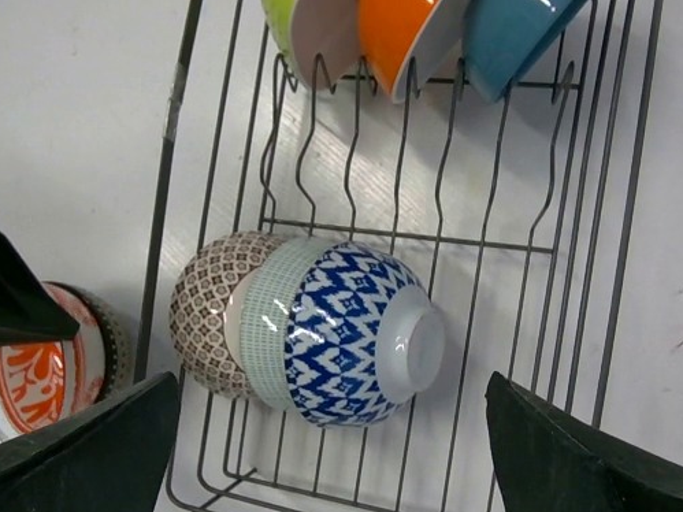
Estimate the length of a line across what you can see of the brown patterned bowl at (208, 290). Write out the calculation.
True size ≈ 10.0 cm
Opposite edges: (204, 387), (236, 233)
Size in the image = √((236 − 204)² + (387 − 233)²) = 157 px
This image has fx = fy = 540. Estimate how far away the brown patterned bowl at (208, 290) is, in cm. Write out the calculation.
Depth = focal length × true size ÷ size in the image = 540 × 10.0 ÷ 157 = 34.4 cm
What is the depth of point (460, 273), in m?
0.379
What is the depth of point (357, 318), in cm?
28.1
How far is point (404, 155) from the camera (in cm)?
39.1
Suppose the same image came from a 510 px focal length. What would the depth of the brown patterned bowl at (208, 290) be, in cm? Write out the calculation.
Depth = focal length × true size ÷ size in the image = 510 × 10.0 ÷ 157 = 32.5 cm
